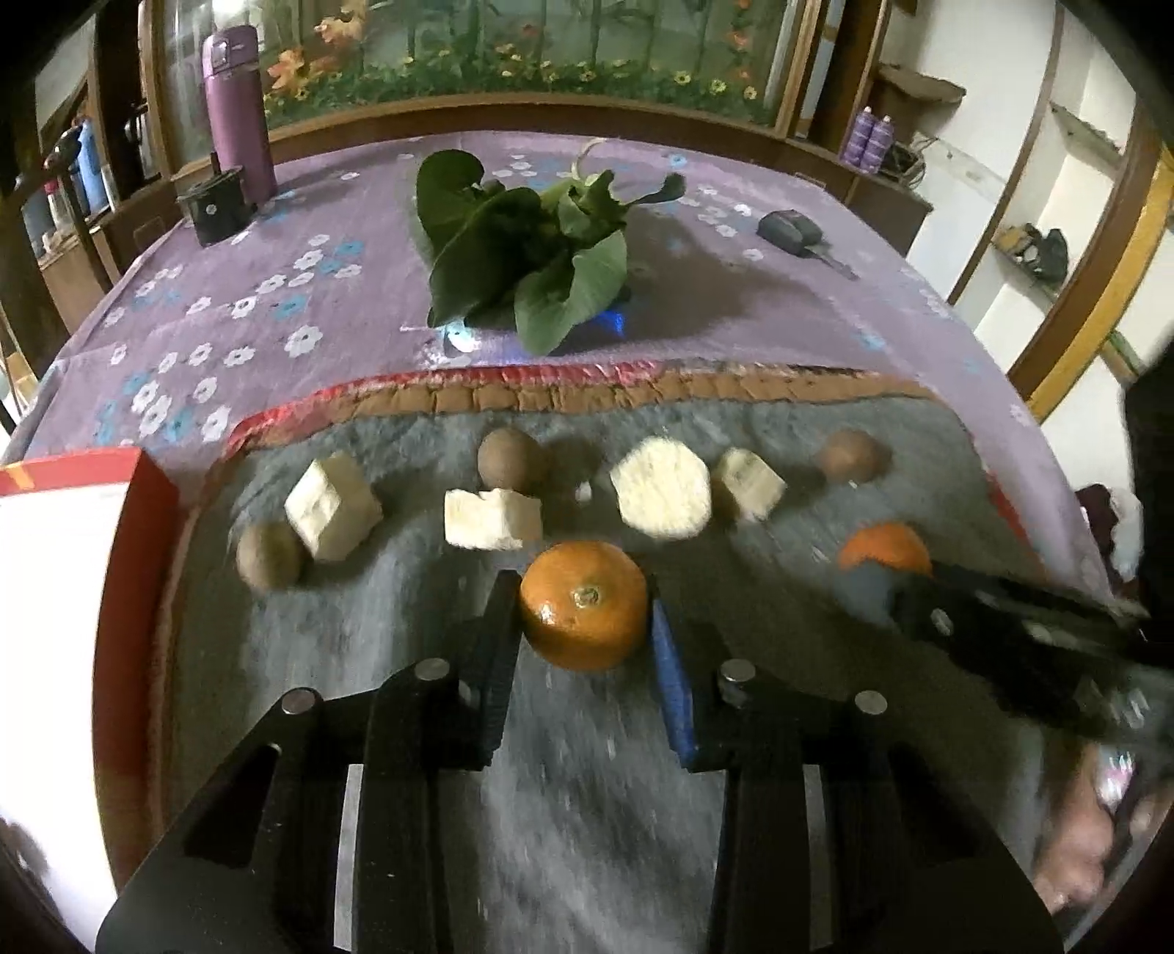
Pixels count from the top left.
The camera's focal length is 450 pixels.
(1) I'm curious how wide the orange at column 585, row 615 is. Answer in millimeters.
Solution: about 31 mm
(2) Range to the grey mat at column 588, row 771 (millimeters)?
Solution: about 105 mm
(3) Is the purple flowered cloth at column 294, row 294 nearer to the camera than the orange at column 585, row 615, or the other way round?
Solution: the orange
